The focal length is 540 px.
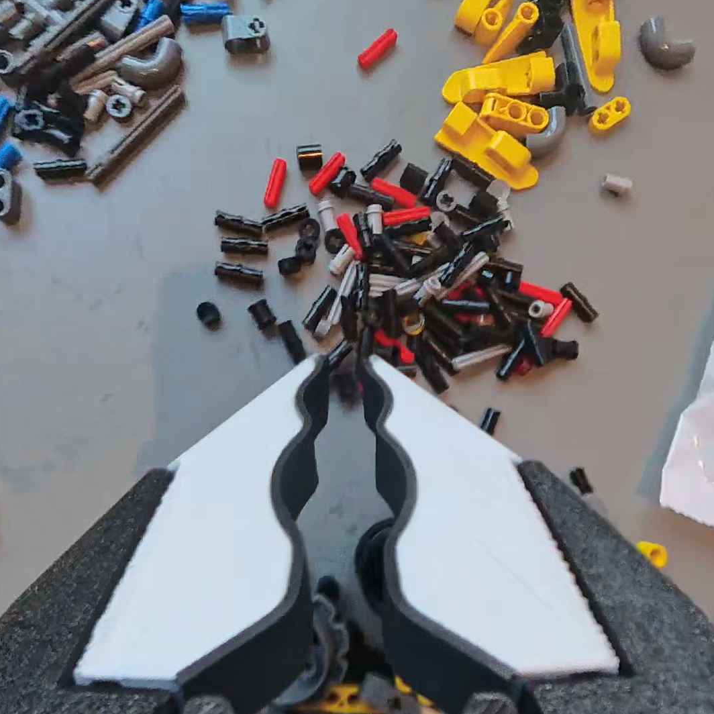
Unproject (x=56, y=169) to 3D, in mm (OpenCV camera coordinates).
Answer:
(-98, -58, 184)

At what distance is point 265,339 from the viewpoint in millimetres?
190

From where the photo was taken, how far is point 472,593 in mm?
70

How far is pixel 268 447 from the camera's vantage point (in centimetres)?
9.9

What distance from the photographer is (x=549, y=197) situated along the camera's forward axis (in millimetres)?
206

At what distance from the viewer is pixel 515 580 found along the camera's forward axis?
0.072 m

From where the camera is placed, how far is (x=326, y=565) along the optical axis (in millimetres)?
182

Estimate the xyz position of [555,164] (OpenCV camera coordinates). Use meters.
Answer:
(0.072, -0.067, 0.208)

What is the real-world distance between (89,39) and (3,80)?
3.2 centimetres

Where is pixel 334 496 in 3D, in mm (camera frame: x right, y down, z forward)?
(-8, 52, 185)

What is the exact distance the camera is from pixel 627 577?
0.240 ft

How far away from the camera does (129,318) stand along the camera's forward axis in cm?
18.6

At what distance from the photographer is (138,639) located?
0.063 metres
